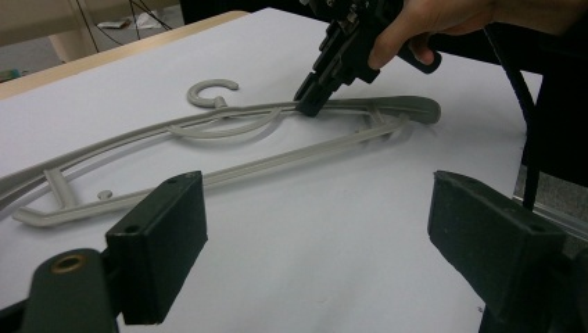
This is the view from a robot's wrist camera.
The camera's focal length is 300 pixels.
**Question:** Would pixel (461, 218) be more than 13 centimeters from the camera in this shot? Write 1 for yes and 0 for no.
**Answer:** 0

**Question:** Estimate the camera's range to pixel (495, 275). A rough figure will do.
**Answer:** About 7 centimeters.

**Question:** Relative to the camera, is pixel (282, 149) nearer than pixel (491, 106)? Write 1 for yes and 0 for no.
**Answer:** 1

